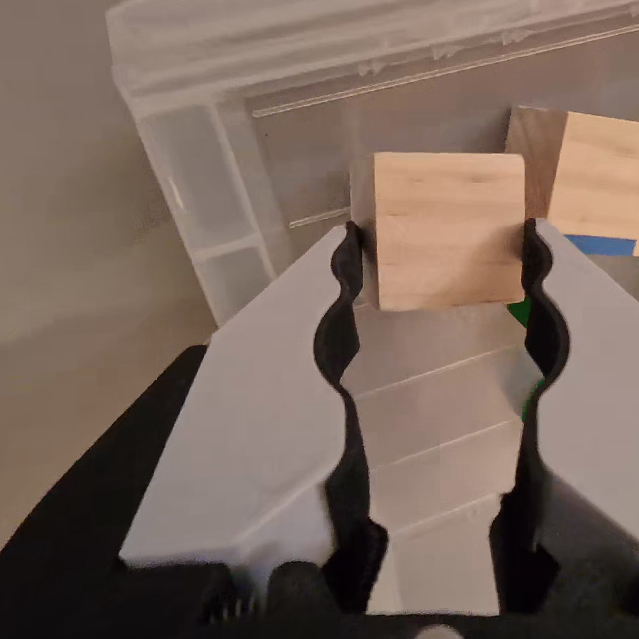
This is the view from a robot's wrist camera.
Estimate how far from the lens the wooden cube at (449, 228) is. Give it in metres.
0.130 metres
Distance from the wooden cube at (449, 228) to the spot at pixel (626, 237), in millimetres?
61 millimetres
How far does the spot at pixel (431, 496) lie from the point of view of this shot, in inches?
9.1 inches
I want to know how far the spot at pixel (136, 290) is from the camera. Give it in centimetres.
18.8 centimetres
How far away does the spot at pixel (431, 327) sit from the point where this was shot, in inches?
7.9 inches
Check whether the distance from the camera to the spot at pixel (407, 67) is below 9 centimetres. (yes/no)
No
